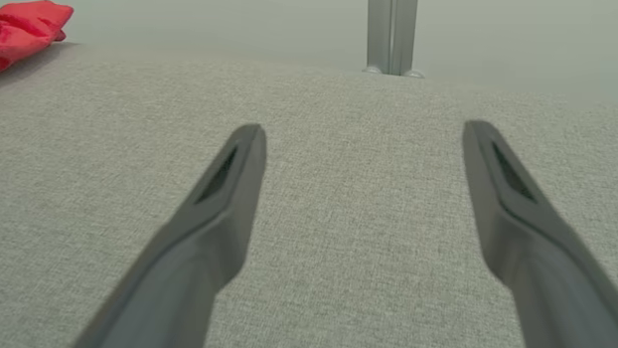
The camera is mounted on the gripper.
Is the camera closer to the spot at pixel (315, 246) than to the spot at pixel (406, 175)? (yes/no)
Yes.
The spot at pixel (149, 216) or the spot at pixel (448, 135): which one is nearer the camera?
spot at pixel (149, 216)
Can you estimate how far the spot at pixel (410, 118) is from the spot at pixel (149, 216) (cm)? Roughly is fine. Just the number.
20
What's the range from the camera to the spot at pixel (410, 118) (cm)? Roughly is fine. Just the number.
38
how far is it the spot at pixel (282, 224) to the spot at pixel (448, 135)
Report lengths in cm. Roughly is fine. Just the number.
15
Which one's nearer, the spot at pixel (282, 224) or the spot at pixel (517, 210)?
spot at pixel (517, 210)
How far apart, point to point, are the spot at pixel (406, 175) and the spot at pixel (315, 246) (cm)? Roughly is fine. Just the number.
8
